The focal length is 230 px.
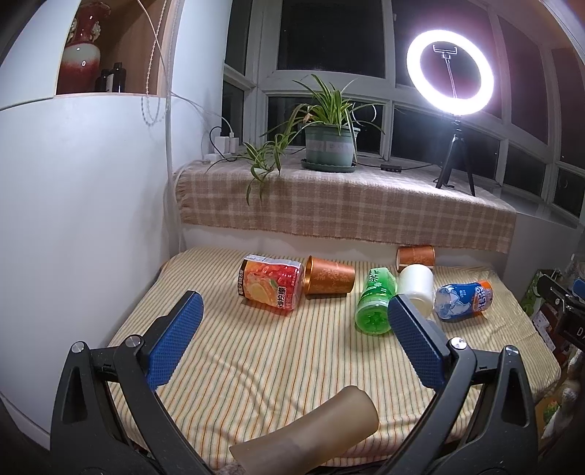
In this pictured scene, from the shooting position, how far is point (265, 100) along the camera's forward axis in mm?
1066

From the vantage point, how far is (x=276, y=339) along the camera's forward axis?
31.2cm

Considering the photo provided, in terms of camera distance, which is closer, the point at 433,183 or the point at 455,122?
the point at 455,122

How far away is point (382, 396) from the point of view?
0.215 m

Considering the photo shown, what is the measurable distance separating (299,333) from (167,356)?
285 mm

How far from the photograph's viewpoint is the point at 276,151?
1.352ft

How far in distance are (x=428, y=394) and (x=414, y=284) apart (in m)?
0.189

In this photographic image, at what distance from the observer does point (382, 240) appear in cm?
48.9

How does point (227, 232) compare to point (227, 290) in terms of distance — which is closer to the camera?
point (227, 290)

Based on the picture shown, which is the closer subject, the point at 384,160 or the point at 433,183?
the point at 433,183

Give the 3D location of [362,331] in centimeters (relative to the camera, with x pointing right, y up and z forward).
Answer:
(11.4, -16.2, 32.8)

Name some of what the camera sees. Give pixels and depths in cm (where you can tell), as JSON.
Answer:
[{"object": "tripod", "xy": [454, 120], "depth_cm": 43.5}, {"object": "potted plant", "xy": [328, 146], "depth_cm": 51.9}, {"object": "tan cup", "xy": [310, 430]}, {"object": "blue Arctic Ocean cup", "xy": [463, 301], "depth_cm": 30.2}, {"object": "green cup", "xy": [375, 301], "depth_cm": 30.6}, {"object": "white cup", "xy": [416, 286], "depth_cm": 32.7}]

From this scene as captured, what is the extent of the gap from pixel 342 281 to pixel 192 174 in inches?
16.39

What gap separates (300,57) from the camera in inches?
37.75

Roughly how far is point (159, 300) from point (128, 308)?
11.3 centimetres

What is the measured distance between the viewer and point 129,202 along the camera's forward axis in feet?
1.235

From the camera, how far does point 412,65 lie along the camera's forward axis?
41.1cm

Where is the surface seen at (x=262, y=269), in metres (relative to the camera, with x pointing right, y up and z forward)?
(-0.048, -0.061, 0.355)
